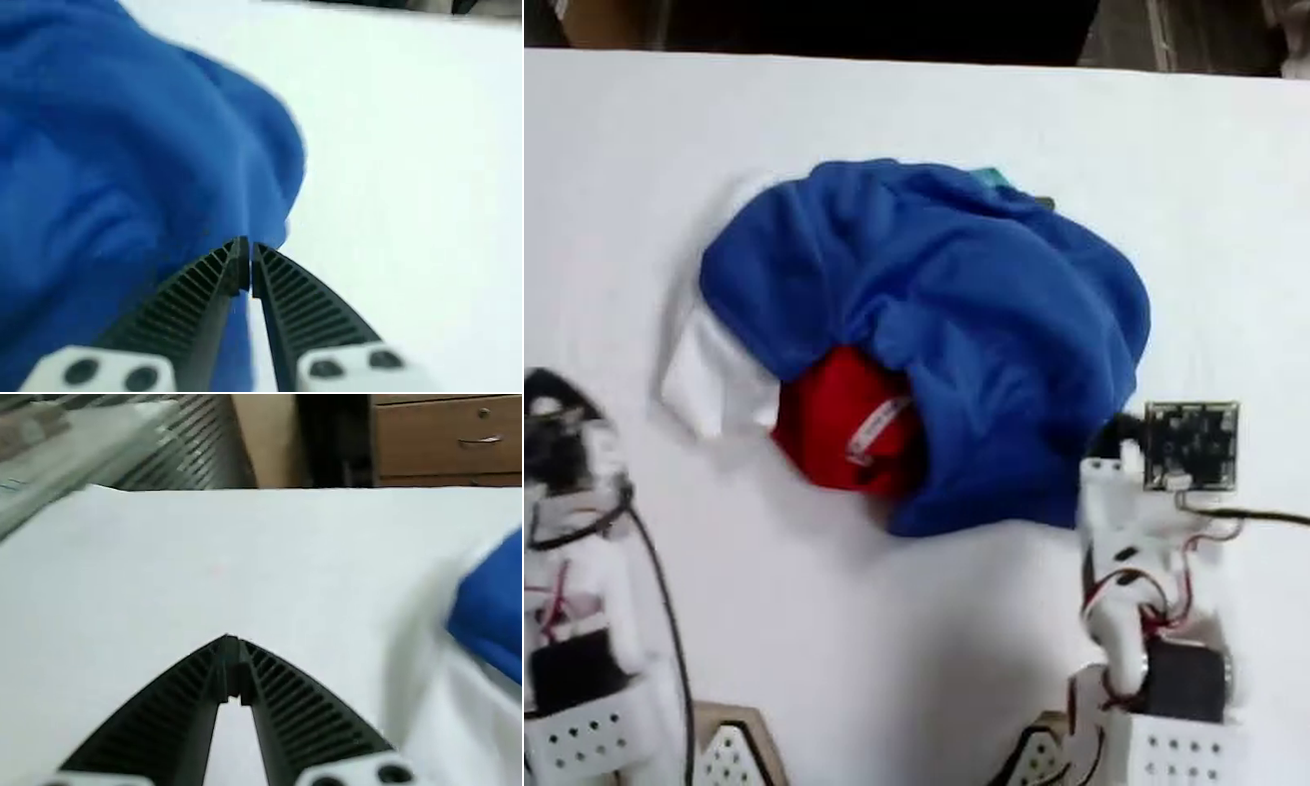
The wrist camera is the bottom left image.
> The spot at pixel x=357, y=497 is less than 20 cm from camera, true? Reply YES or NO.
NO
> What depth would a depth sensor at the camera report for the blue shirt located at x=515, y=613? (Unit: cm)
21 cm
> Depth to the spot at pixel x=62, y=651, please. (Unit: cm)
33 cm
> closest to cam between the spot at pixel x=166, y=423 and the spot at pixel x=389, y=763?
The spot at pixel x=389, y=763
> Hey, which is nearer the camera, the spot at pixel x=436, y=615 or the spot at pixel x=506, y=630?
The spot at pixel x=506, y=630
> Compute the depth of the spot at pixel x=58, y=755 in camera coordinates. (Unit: cm)
26 cm
> For the log: distance between the spot at pixel x=389, y=763 and the spot at pixel x=58, y=755? (Unit: cm)
24 cm
